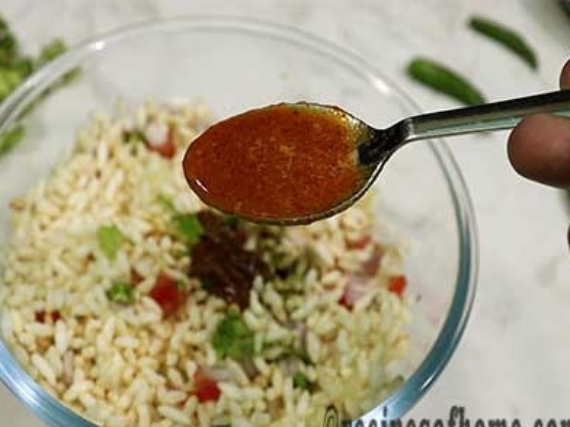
how far the chopped tomato piece at (167, 295) from the red chutney at (277, 163)
Tell me briefly.
=> Estimated: 9.2cm.
how far the green chili at (444, 80) from pixel (538, 222)
Tell me briefly.
=> Estimated: 7.1cm.
how far pixel (314, 166) from the chopped green coriander leaf at (233, 337)
Tell me briefly.
=> Estimated: 8.6cm.
how far pixel (201, 275) from pixel (492, 295)
Tell me briefly.
=> Estimated: 11.0cm.
Which sits closer to the camera, the red chutney or the chopped tomato piece at (167, 295), in this frame? Tell me briefly.
=> The red chutney is nearer.
